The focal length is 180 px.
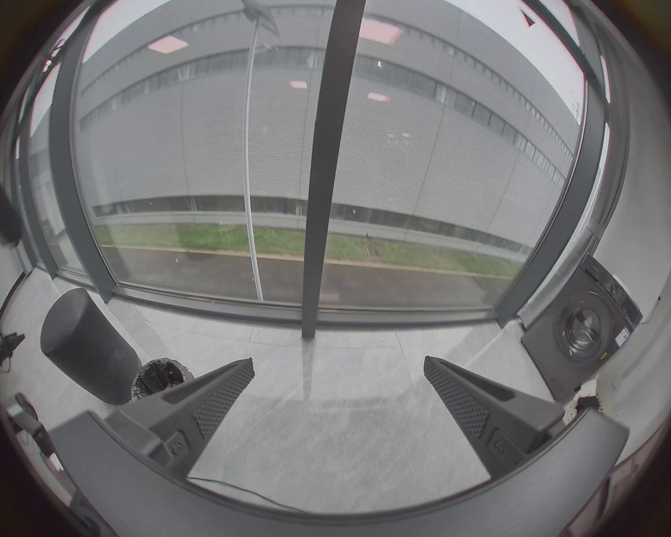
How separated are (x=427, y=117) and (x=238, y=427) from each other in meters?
1.245

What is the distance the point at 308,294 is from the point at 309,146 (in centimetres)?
51.8

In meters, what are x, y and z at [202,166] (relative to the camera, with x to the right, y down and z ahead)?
(-0.486, -0.377, 0.516)

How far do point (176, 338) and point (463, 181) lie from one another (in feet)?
4.736

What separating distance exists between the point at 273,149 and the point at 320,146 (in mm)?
237

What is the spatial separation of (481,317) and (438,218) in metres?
0.930

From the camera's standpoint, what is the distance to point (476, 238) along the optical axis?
700 mm

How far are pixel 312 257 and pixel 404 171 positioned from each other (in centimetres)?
41.6

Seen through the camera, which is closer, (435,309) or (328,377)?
(328,377)

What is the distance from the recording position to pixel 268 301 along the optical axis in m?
0.937

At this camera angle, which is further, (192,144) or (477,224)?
(477,224)

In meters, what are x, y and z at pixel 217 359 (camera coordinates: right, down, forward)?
(-0.534, 0.407, 0.689)

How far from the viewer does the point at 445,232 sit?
2.245ft

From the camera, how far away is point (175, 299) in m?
0.832

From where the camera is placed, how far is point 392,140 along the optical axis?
0.470 m

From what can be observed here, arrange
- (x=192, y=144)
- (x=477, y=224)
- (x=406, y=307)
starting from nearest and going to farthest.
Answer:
1. (x=192, y=144)
2. (x=477, y=224)
3. (x=406, y=307)

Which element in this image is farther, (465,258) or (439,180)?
(465,258)

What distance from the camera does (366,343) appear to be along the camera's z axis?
88.7 cm

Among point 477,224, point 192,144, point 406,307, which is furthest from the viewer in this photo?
point 406,307

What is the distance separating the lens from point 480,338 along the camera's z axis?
38.20 inches

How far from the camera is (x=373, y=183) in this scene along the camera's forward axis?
562 mm

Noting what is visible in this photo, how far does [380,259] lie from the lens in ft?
2.533

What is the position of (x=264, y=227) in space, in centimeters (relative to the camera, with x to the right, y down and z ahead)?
(-28.3, -16.8, 68.7)
